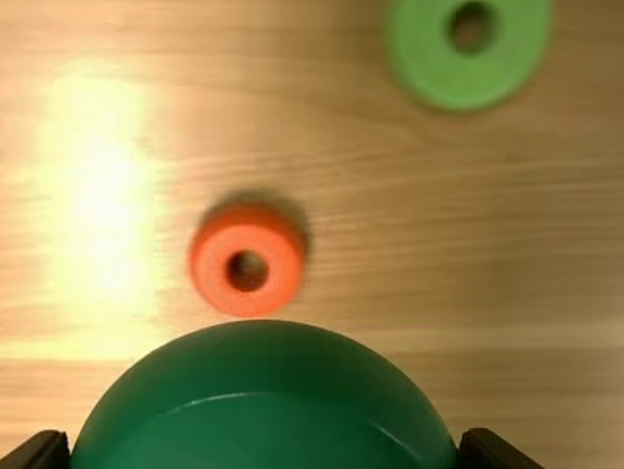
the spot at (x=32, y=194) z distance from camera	225mm
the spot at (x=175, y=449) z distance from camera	71mm
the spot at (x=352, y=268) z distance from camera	249mm
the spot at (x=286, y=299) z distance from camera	230mm
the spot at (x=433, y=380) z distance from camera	272mm
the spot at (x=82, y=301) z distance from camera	243mm
